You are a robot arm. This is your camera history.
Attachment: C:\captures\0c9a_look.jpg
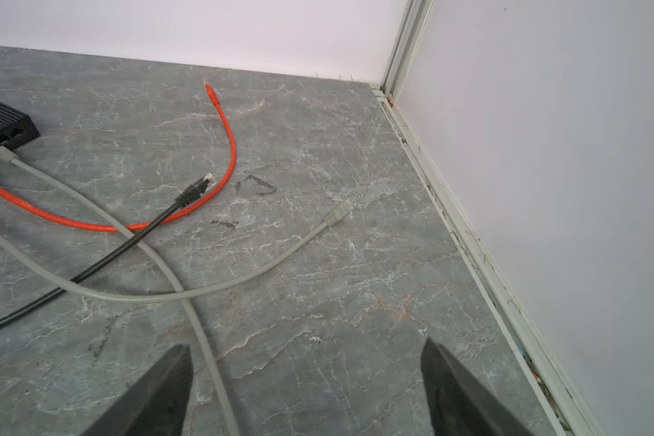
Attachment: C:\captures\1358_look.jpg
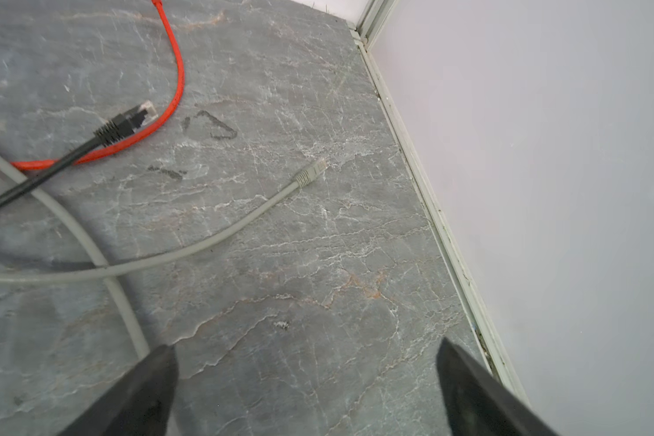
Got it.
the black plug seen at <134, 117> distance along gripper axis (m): 0.150
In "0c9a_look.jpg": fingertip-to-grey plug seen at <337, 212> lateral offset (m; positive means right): 0.039
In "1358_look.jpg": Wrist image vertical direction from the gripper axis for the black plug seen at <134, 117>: up
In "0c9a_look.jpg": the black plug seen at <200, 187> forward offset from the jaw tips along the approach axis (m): 0.206
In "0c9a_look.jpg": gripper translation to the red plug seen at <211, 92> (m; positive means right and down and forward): (-0.135, -0.015, 0.388)
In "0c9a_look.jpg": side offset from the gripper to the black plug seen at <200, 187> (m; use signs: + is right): -0.103
